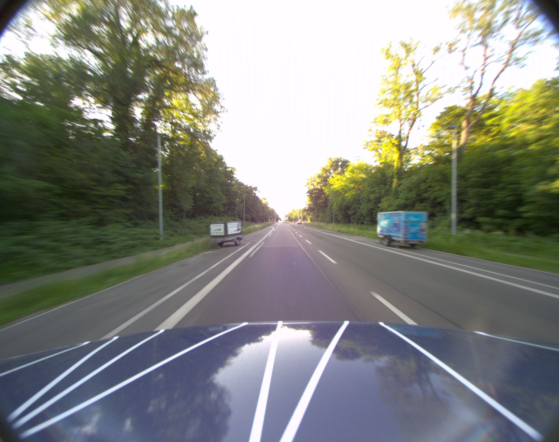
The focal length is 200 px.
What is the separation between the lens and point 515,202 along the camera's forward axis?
45.6 feet

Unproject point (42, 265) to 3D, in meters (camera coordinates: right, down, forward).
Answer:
(-8.32, 1.47, 6.87)

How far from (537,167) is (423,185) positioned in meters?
7.59

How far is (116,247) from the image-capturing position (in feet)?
32.5

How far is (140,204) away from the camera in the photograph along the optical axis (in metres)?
18.2

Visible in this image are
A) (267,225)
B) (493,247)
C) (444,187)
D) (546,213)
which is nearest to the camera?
(493,247)

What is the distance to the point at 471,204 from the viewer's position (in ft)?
50.2

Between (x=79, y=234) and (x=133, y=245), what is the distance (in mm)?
2357

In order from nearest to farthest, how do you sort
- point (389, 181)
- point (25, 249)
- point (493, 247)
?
point (25, 249), point (493, 247), point (389, 181)

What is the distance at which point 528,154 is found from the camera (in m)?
13.5

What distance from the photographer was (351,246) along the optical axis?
12.6 m

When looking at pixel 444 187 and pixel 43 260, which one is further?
pixel 444 187

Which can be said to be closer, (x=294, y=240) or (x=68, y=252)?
(x=68, y=252)

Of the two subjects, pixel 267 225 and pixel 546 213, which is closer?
pixel 546 213

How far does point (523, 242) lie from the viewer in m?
10.9

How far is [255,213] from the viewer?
71612mm

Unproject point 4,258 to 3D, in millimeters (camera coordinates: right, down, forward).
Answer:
(-8384, 1057, 5965)

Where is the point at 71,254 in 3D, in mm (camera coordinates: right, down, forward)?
(-8887, 1337, 8328)

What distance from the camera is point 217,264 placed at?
26.1ft

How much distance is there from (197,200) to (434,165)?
3612cm

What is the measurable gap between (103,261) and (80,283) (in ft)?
17.3

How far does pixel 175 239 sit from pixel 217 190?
22076 mm

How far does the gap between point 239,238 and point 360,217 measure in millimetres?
25226
